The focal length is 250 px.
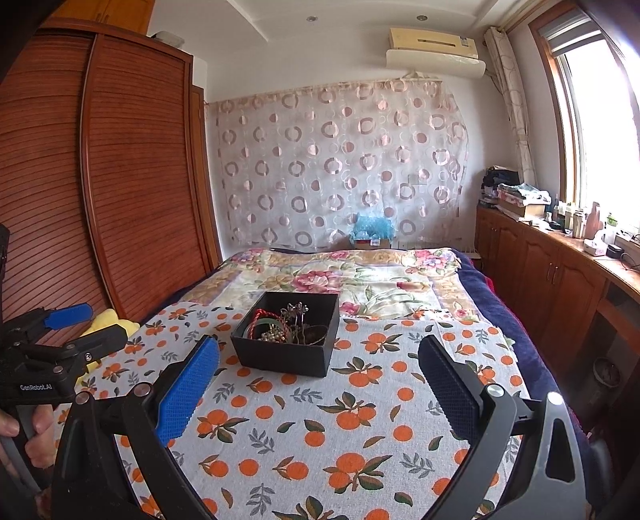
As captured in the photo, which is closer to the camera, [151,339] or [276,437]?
[276,437]

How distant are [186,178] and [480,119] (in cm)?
236.4

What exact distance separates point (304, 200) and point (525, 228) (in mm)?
1789

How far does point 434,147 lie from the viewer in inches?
68.12

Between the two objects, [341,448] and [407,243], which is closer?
[341,448]

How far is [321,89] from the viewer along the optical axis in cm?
171.8

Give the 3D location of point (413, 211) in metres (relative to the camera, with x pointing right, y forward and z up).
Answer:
(0.819, 1.993, 0.511)

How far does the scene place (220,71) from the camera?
1.75 metres

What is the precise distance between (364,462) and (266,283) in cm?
115.0

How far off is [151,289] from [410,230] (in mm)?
1979

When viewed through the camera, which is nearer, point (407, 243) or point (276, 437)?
point (276, 437)

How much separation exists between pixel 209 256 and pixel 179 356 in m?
1.22

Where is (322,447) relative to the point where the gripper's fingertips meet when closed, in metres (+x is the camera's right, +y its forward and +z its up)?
(0.003, 0.078, -0.147)

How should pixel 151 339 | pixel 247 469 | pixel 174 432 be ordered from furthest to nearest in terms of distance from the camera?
1. pixel 151 339
2. pixel 247 469
3. pixel 174 432

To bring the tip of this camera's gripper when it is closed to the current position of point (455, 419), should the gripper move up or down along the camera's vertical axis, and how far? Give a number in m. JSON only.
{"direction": "down", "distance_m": 0.017}

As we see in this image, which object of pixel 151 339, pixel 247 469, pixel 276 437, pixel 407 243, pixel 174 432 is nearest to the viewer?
pixel 174 432

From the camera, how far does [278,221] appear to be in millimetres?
2246

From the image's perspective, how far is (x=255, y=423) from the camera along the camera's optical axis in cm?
23.8

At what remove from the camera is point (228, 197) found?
2.23 meters

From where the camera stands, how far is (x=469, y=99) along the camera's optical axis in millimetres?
1484

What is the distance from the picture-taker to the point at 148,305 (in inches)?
36.83

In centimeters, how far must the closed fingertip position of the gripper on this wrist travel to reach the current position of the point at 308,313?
27.5

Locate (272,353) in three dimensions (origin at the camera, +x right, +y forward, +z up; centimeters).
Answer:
(-6.0, 30.0, -10.6)

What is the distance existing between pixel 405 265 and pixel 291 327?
1087 millimetres

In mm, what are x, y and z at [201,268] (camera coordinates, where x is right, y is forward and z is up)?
(-711, 1370, 7)

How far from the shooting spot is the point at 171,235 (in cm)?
110.3

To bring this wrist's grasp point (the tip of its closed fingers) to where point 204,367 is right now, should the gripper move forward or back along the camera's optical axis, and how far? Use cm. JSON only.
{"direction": "back", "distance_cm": 3.4}
